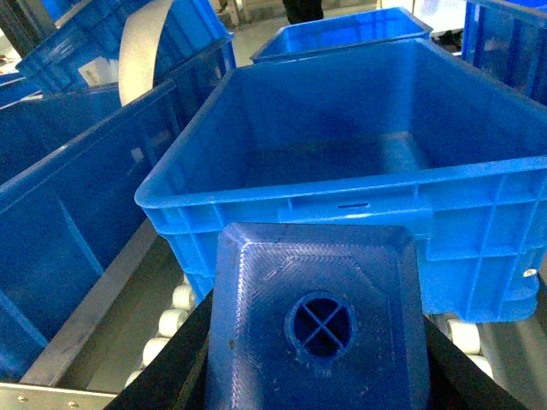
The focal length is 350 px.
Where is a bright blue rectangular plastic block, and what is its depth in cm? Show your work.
Location: (318, 319)
Edges: (211, 316), (422, 316)
Size in pixels = 422 - 211 = 211 px
Real size: about 4.2 cm
Depth = focal length * real size / size in pixels = 350 * 4.2 / 211 = 7.0 cm
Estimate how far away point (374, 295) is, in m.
0.064
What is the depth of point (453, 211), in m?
0.233
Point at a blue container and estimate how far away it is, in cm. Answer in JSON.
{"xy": [295, 42], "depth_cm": 98.3}
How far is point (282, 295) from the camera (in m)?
0.064
